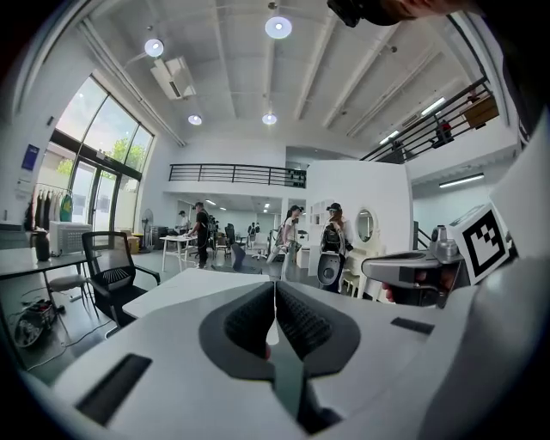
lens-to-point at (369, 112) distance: 4.0 m
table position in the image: (176, 291)
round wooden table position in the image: not found
